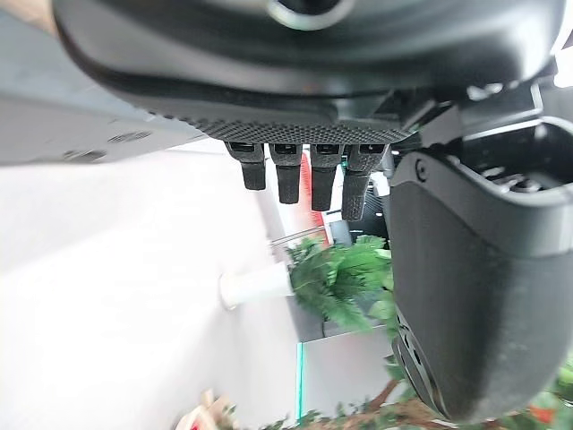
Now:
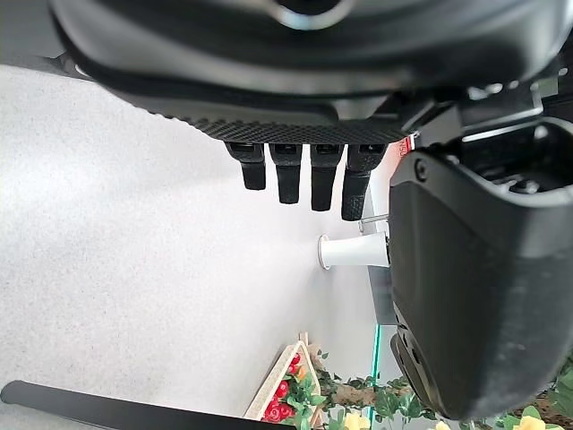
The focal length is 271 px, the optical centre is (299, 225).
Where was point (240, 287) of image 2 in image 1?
[106, 375]
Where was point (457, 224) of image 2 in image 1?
on the gripper
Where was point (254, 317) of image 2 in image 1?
[132, 403]
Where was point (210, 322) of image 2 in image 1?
out of view
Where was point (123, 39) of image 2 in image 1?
on the gripper
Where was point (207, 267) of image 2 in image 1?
[47, 370]
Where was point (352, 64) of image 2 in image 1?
on the gripper
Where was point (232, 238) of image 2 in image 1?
[88, 320]
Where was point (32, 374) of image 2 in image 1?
out of view
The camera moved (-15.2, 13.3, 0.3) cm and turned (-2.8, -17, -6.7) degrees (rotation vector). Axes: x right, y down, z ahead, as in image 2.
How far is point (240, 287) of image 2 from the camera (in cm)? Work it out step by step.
Same point in image 1: (106, 375)
Lens distortion: small
Corrected for the turn = (106, 375) rotated by (2.8, 17, 6.7) degrees = (199, 323)
Shift in x = 199 - 240 = -41 px
Pixels from centre = 199 - 299 = -100 px
Depth = (focal length · move right - pixels from centre · move ahead) / shift = (271 · (-15.2) - (-100) · 0.3) / (-41) = (-4119.2 - (-30)) / (-41) = -4089.2 / (-41) = 99.7 cm
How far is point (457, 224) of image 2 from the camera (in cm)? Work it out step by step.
Same point in image 1: it moves with the camera, so can't triangulate
Estimated depth ≈ 6.1 cm
